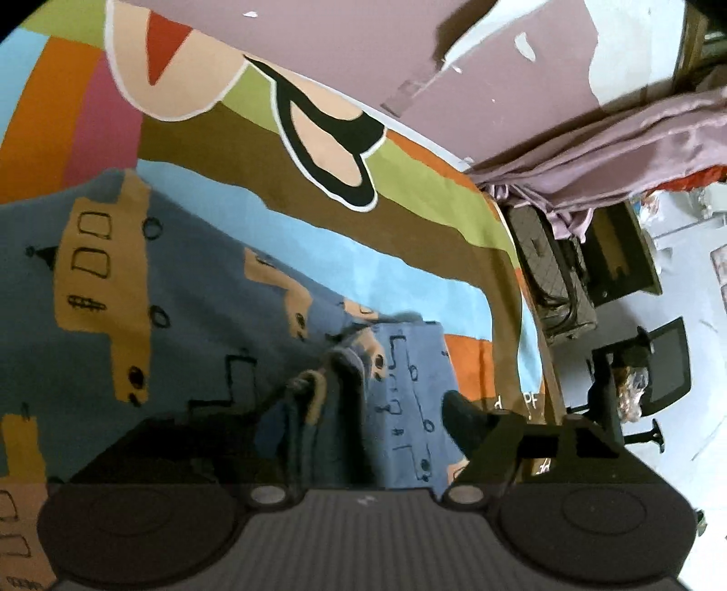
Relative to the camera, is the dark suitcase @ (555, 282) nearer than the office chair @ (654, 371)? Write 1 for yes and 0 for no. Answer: 1
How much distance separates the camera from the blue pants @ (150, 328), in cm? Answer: 11 centimeters
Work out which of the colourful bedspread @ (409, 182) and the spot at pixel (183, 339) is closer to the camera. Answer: The spot at pixel (183, 339)
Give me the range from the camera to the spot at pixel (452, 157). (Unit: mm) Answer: 562 millimeters
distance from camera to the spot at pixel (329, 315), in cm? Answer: 19 centimeters
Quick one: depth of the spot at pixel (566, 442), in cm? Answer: 7 centimeters
